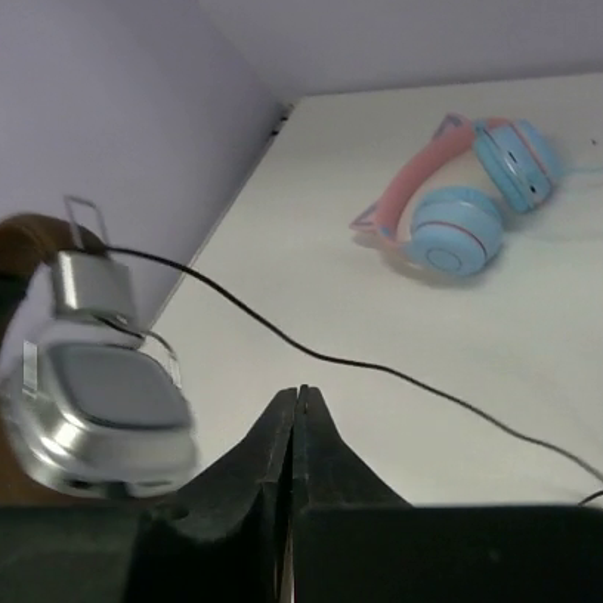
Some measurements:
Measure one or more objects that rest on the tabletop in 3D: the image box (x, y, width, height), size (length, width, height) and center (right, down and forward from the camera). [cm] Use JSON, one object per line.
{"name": "pink and blue headphones", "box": [350, 115, 213, 161], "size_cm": [18.3, 16.0, 7.6], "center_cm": [14.2, -10.8, 56.3]}

